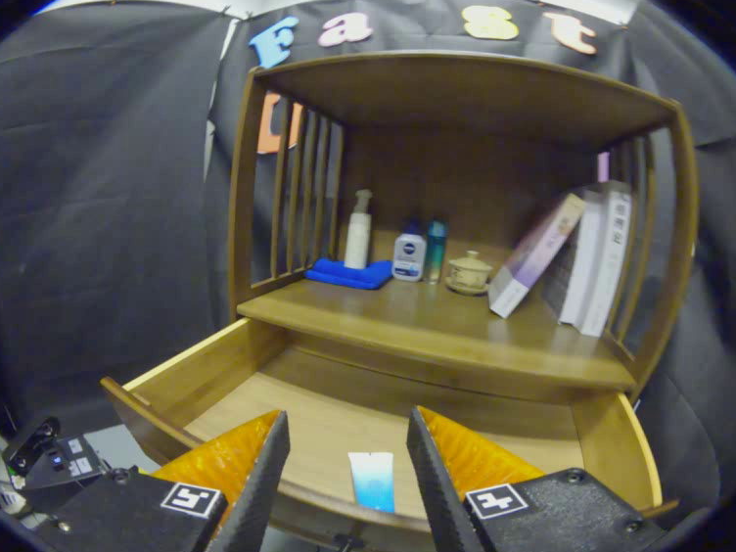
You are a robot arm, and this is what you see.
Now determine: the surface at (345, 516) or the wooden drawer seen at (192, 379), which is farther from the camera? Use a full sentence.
Between the surface at (345, 516) and the wooden drawer seen at (192, 379), the more distant from the lens is the wooden drawer seen at (192, 379).

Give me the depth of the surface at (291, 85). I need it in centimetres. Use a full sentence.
The surface at (291, 85) has a depth from the camera of 37.5 cm.

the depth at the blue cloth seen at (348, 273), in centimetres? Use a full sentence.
The blue cloth seen at (348, 273) appears at a camera distance of 56.2 cm.

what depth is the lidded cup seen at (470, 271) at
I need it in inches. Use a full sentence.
The z-distance from the camera to the lidded cup seen at (470, 271) is 21.3 in.

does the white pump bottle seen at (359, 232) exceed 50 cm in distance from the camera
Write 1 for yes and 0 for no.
1

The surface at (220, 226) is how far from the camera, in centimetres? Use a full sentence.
The distance between the lens and the surface at (220, 226) is 112.0 cm.

